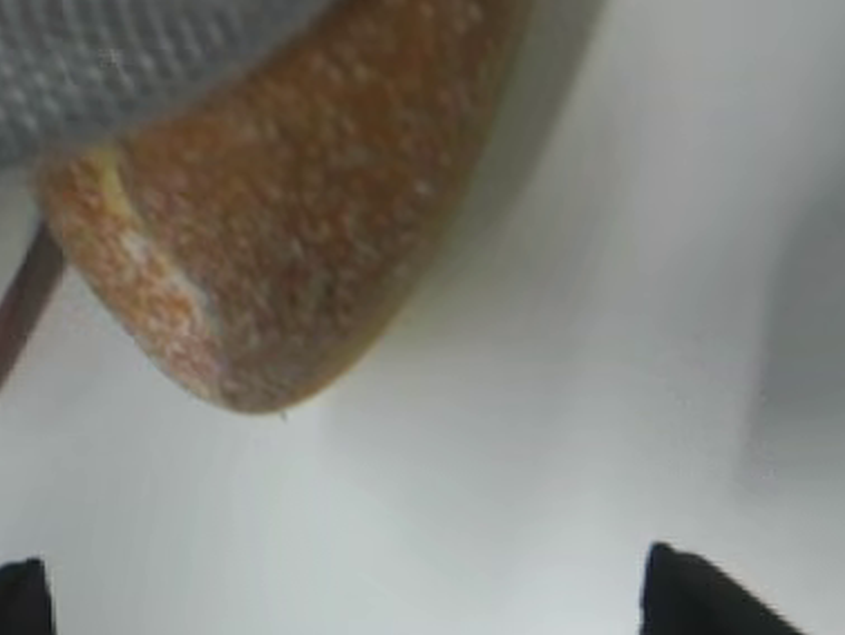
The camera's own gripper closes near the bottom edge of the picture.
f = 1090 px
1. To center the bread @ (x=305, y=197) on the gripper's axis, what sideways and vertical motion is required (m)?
left: 0.004 m, then up: 0.044 m
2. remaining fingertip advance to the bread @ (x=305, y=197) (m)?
0.018 m
